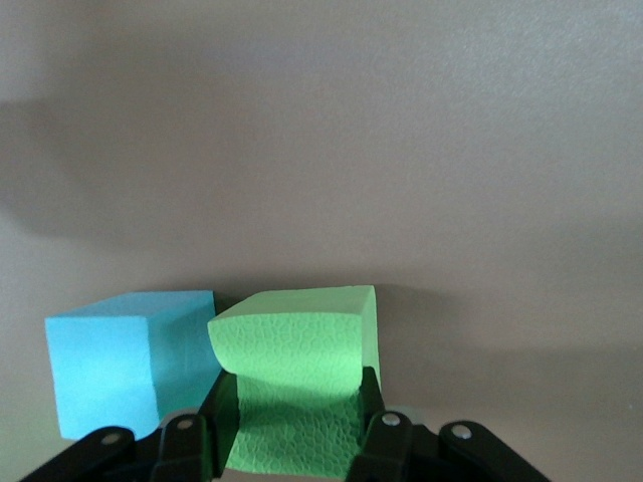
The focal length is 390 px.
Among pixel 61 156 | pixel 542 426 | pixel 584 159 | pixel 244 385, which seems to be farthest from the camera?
pixel 61 156

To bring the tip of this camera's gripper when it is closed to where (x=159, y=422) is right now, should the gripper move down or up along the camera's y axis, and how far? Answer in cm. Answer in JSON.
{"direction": "down", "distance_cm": 2.2}

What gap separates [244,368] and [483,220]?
0.419ft

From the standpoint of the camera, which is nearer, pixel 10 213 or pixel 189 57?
pixel 189 57

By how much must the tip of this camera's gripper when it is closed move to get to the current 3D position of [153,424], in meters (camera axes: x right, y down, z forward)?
(-0.067, 0.023, 0.012)

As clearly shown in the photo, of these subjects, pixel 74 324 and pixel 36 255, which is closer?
pixel 74 324

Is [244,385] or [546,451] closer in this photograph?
[244,385]

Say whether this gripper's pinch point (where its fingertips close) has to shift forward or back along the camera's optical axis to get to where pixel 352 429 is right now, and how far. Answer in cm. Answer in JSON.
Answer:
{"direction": "back", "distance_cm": 2.9}

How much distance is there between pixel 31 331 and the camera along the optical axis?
26.7 centimetres

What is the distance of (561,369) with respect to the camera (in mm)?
189

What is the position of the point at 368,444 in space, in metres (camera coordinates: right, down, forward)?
(0.012, 0.053, 0.101)

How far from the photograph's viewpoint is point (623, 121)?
0.543 ft

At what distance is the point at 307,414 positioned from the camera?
0.138 meters

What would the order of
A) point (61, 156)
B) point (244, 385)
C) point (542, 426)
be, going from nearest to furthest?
point (244, 385)
point (542, 426)
point (61, 156)

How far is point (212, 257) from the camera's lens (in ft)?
0.735

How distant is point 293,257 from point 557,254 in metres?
0.129

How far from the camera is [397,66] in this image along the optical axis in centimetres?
18.3

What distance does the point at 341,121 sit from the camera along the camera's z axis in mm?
194

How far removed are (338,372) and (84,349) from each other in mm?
125

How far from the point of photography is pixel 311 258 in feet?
0.688

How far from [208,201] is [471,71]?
0.149 metres

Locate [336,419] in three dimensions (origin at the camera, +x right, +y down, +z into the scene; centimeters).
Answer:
(0.4, 6.2, 13.6)

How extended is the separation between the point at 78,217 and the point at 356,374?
0.674 ft

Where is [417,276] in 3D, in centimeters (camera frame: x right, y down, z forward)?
(4.8, 1.7, 19.8)

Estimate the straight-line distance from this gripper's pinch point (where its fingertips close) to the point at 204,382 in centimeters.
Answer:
7.5

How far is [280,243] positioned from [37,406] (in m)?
0.228

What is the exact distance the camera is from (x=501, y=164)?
0.590 ft
